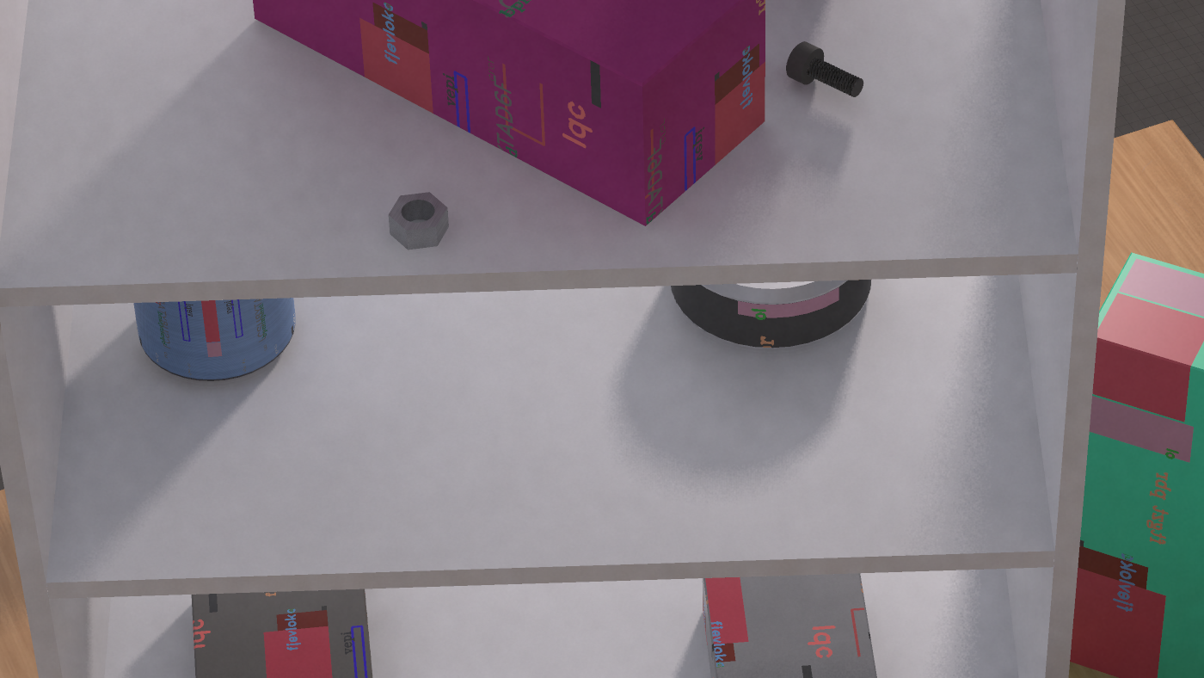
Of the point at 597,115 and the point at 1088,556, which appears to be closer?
the point at 597,115

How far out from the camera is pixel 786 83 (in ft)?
5.308

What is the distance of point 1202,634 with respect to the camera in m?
2.003

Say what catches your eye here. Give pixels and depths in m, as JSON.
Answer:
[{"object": "bolt", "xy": [815, 67], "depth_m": 1.608}]

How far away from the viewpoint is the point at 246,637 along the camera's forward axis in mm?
1814

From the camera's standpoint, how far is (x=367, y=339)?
1755 mm

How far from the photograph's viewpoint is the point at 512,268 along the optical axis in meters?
1.548

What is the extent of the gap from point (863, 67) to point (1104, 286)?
65.0 cm

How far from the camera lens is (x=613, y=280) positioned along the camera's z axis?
61.07 inches

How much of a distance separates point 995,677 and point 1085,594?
204mm

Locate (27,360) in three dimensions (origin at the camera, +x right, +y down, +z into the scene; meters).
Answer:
(-0.223, 0.009, 1.630)

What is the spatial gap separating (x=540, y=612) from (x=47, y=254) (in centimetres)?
38.3

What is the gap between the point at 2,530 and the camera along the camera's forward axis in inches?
84.21

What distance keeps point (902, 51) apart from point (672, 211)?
12.7 cm

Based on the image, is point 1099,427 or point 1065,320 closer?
point 1065,320

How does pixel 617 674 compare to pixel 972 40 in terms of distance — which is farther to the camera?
pixel 617 674

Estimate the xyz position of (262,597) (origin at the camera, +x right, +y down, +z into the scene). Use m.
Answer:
(-0.148, 0.113, 1.831)

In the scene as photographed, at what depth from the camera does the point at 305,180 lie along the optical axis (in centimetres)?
158.5
